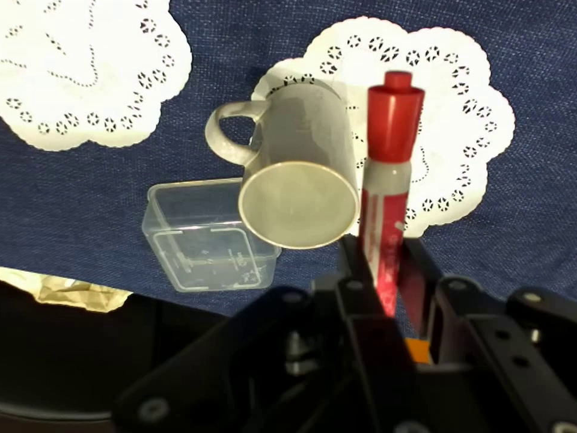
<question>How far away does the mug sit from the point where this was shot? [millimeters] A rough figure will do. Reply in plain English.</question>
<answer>It's about 323 mm away.</answer>
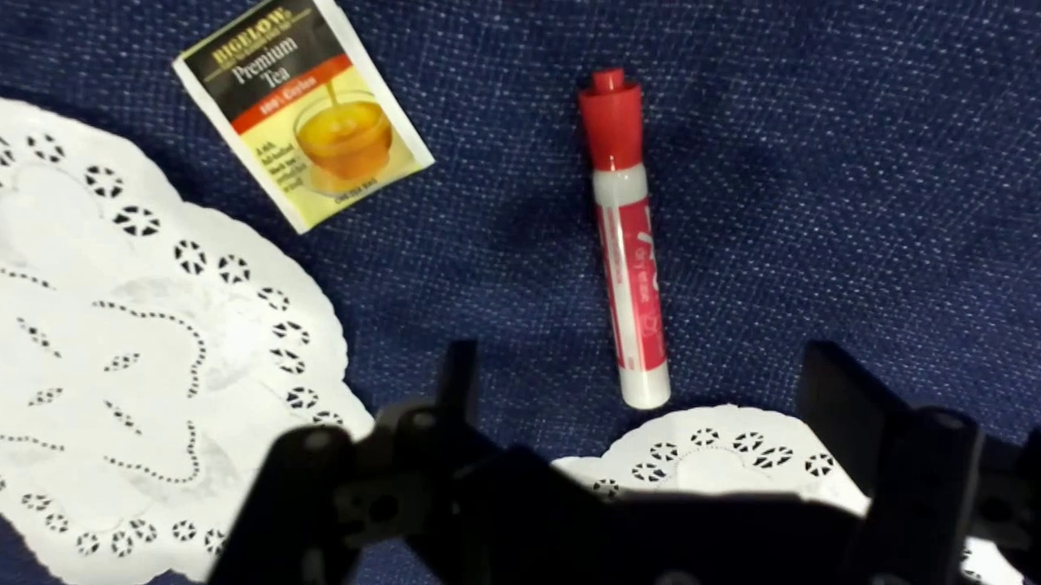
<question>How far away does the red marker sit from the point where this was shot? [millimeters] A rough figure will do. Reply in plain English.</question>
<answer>It's about 164 mm away.</answer>
